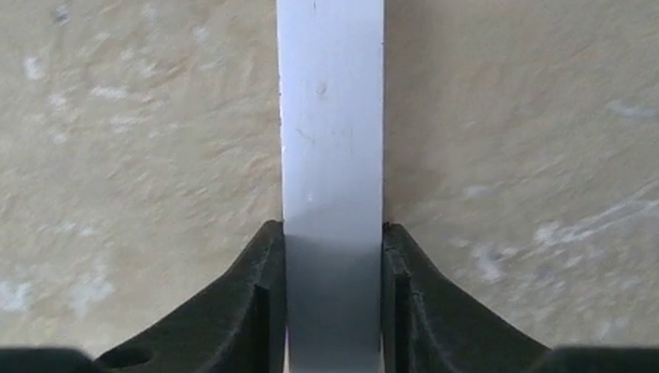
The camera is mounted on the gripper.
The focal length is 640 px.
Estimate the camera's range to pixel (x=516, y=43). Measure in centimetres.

Close to 13.9 centimetres.

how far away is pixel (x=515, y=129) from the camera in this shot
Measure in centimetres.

The depth is 14.4 centimetres.

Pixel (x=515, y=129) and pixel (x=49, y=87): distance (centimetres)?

I'd say 10.6 centimetres.

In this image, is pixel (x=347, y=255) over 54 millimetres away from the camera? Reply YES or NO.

YES

